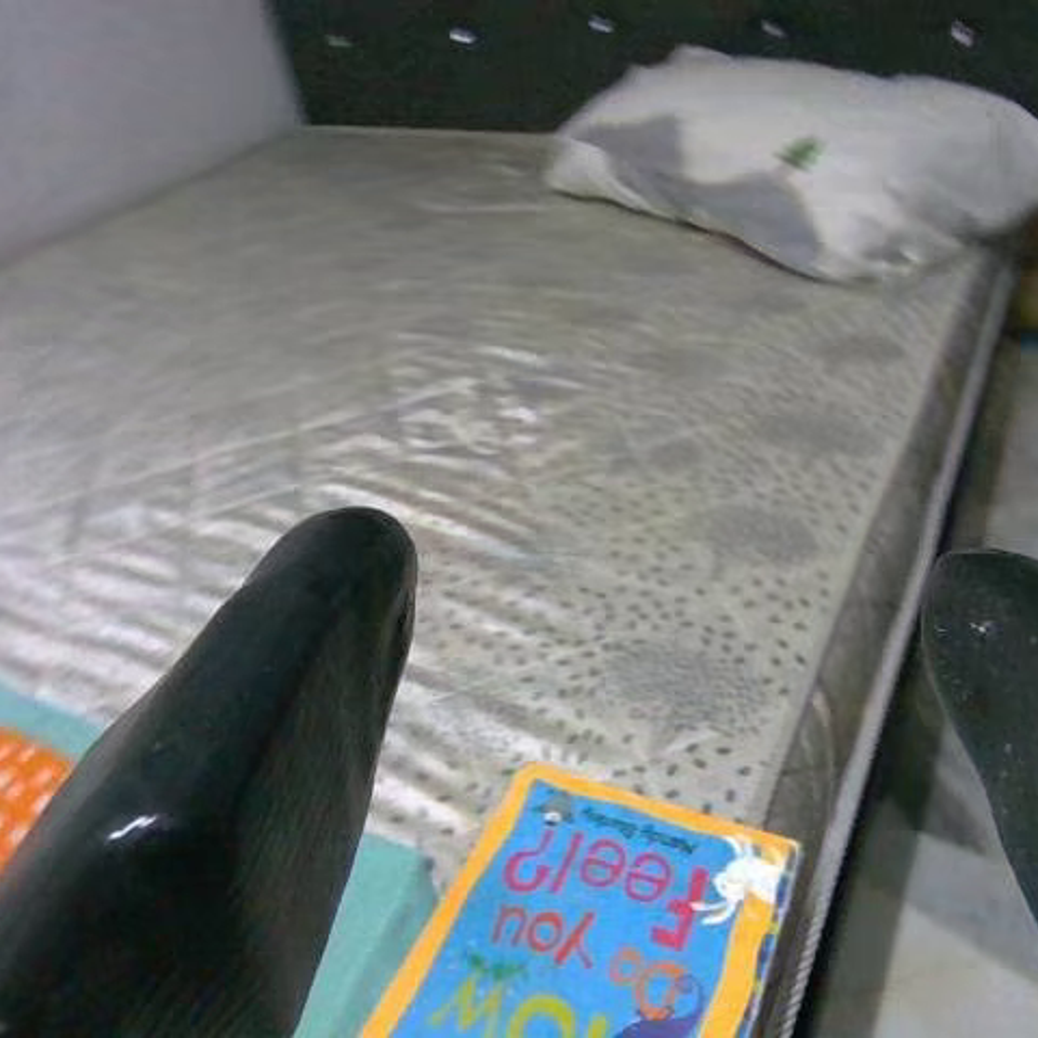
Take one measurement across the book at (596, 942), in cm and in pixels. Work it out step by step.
Real size: about 17.0 cm
Endpoints: (444, 897), (759, 990)
Size in pixels = sqrt((759 - 444)^2 + (990 - 897)^2) = 328 px
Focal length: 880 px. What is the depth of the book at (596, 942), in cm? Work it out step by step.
Distance from the camera = focal length * real size / size in pixels = 880 * 17.0 / 328 = 45.6 cm
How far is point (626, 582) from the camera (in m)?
0.654
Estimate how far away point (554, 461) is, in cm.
78.2
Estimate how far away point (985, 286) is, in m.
1.010
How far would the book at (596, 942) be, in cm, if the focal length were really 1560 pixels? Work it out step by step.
Distance from the camera = focal length * real size / size in pixels = 1560 * 17.0 / 328 = 80.9 cm
